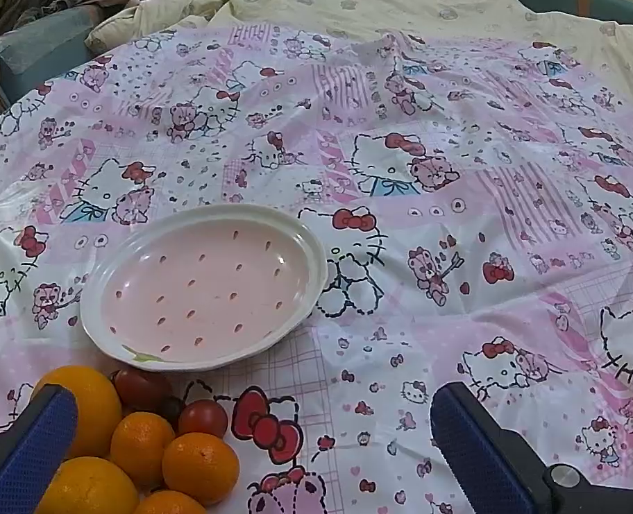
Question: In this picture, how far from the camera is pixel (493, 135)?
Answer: 44.6 centimetres or so.

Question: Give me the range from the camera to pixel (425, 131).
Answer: Its depth is about 51.7 centimetres.

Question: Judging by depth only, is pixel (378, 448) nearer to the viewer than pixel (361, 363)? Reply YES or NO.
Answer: YES

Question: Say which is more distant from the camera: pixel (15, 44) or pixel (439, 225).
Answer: It would be pixel (15, 44).

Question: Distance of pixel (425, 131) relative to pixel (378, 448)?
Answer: It's about 40.9 centimetres.

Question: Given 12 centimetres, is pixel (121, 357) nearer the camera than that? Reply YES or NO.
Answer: NO

